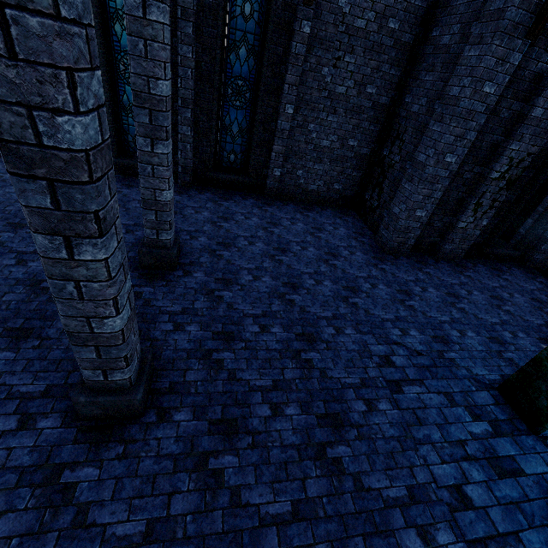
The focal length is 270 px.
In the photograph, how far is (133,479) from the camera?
296 centimetres

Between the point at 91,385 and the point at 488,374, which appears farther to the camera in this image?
the point at 488,374

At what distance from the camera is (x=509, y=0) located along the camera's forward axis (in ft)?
17.2

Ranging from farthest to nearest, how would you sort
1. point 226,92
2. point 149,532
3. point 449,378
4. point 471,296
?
1. point 226,92
2. point 471,296
3. point 449,378
4. point 149,532

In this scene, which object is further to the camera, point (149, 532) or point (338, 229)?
point (338, 229)

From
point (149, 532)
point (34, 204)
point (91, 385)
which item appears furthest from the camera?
point (91, 385)

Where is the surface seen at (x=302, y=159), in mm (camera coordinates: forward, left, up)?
(9586, -1004, 3999)

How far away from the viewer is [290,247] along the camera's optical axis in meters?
7.61

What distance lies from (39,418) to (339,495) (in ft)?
12.0

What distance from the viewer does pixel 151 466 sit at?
122 inches

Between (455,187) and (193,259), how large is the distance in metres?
7.43

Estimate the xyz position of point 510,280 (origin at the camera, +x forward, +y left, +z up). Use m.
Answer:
(8.73, -7.54, -0.20)

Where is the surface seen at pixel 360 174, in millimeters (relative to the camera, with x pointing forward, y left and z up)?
(10219, -3241, 3720)

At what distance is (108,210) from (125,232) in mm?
5152

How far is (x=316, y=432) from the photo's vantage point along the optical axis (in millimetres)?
3746

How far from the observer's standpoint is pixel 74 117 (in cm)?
157

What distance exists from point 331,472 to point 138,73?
589 centimetres

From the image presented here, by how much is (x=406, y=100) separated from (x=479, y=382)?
8043mm

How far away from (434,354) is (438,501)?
260 cm

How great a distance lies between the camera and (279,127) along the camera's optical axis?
8789 millimetres

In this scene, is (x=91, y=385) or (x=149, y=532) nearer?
(x=149, y=532)

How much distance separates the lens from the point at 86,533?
2586mm

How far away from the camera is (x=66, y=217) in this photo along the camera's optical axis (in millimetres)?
1884
